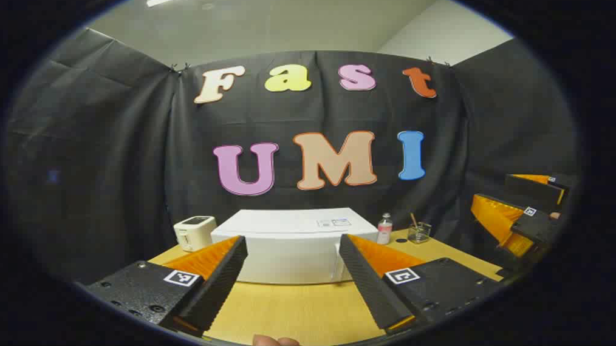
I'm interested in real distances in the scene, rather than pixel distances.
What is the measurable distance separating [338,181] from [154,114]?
87.9 cm

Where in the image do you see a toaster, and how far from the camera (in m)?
(195, 232), 0.473 m

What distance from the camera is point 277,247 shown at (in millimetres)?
352

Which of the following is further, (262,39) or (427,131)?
(262,39)

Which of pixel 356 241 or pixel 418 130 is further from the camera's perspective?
pixel 418 130

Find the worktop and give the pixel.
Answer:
[290,312]

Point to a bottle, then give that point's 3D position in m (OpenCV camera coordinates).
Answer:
(384, 229), at (0.249, 0.207, 0.572)

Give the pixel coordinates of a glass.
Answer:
[419, 232]

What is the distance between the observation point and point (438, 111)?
70.6 centimetres

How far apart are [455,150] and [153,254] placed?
57.95 inches

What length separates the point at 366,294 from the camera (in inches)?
3.00

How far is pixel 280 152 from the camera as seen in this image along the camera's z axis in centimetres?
71.0

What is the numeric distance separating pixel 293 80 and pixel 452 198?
0.867 metres

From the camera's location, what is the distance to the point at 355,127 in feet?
2.331

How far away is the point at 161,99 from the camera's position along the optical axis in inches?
26.24

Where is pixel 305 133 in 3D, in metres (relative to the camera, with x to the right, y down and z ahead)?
(-0.009, -0.164, 0.703)

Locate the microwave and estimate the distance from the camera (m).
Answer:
(290,246), 0.353 m

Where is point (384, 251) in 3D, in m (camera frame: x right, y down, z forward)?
(0.048, 0.055, 0.104)

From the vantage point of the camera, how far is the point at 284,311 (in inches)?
10.51

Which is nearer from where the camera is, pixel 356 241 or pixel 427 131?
pixel 356 241

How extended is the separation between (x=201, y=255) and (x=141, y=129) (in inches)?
34.35

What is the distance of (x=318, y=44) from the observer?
1.181m
